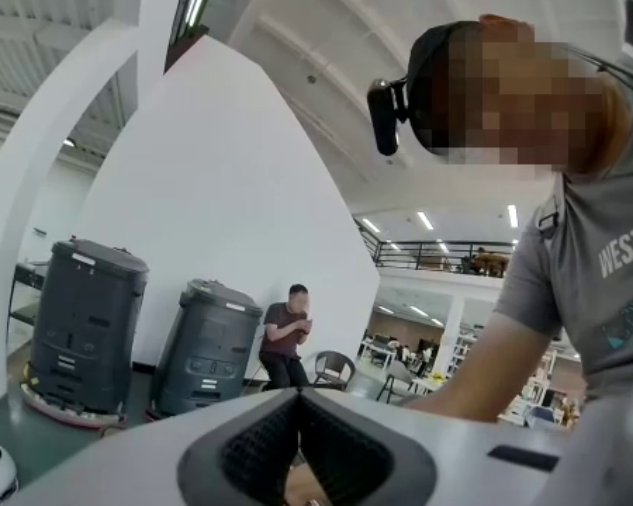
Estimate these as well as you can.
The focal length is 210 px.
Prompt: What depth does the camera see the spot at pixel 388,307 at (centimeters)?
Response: Depth: 786 cm.

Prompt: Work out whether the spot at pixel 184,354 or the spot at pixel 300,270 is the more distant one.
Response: The spot at pixel 300,270.

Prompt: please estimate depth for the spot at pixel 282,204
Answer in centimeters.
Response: The camera is 243 cm from the spot at pixel 282,204.

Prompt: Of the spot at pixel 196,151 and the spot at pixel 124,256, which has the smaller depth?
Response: The spot at pixel 124,256 is the nearer one.

